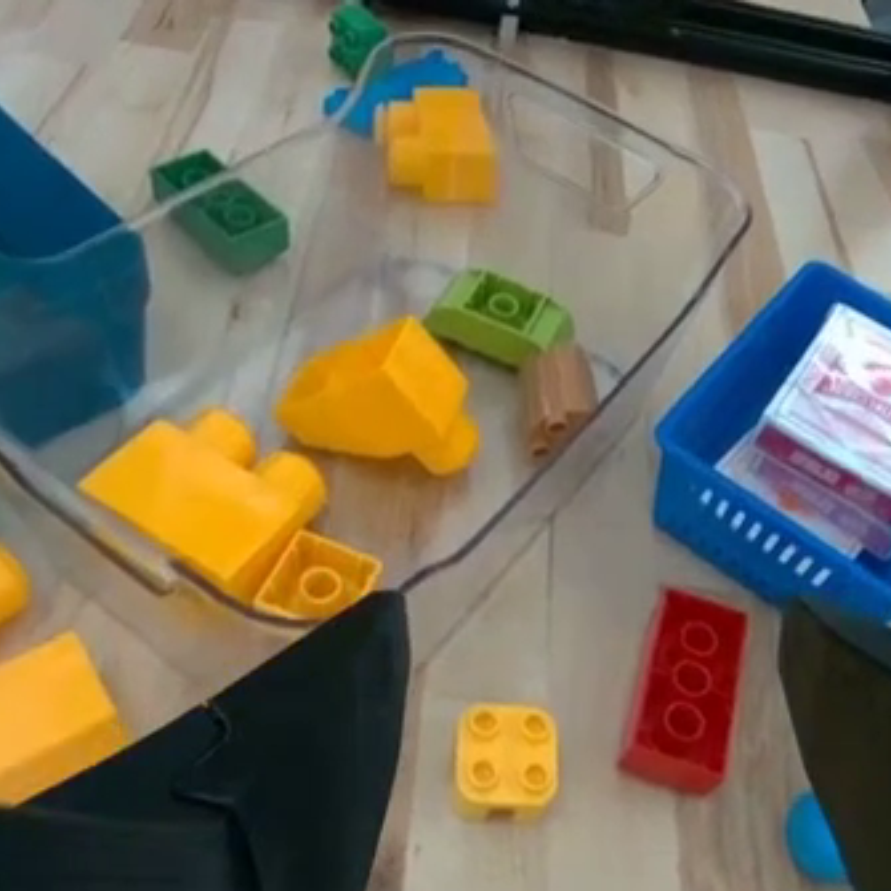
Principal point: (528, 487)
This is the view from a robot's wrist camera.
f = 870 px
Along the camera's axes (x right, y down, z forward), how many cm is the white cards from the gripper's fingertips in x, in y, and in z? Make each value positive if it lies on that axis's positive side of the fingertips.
(11.8, -4.3, 22.2)

